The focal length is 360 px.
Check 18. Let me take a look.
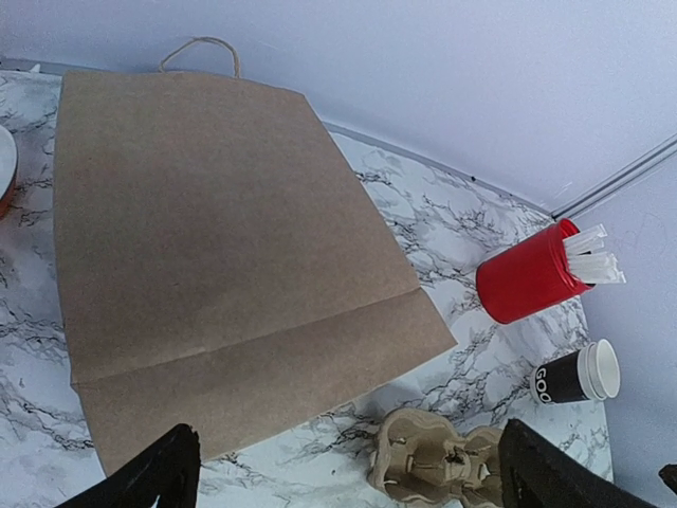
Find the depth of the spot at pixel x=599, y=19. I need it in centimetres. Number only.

33.4

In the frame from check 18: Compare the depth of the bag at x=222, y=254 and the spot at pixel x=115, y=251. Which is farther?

bag at x=222, y=254

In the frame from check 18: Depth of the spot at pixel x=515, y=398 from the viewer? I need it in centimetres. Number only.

45.5

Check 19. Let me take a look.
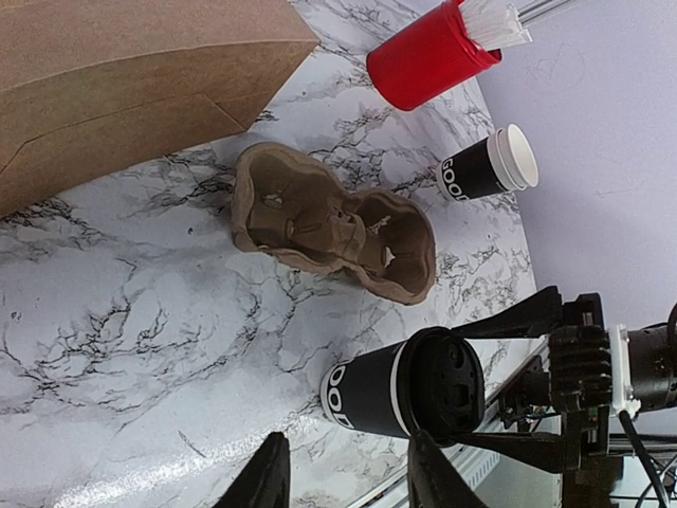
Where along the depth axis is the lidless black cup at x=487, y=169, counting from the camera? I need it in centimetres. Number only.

41.7

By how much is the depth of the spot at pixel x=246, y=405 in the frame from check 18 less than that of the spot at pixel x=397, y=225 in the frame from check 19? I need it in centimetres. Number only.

18.9

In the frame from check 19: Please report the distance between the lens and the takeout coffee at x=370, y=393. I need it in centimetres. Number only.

24.4

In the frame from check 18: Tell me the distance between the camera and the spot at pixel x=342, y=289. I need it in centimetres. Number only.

24.9

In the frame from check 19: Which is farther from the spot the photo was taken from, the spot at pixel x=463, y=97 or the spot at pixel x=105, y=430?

spot at pixel x=463, y=97

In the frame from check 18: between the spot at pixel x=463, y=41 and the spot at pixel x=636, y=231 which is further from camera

spot at pixel x=636, y=231

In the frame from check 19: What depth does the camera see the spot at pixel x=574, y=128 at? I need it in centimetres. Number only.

62.3

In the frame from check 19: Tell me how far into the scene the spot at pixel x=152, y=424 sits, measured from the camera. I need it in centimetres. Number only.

20.6

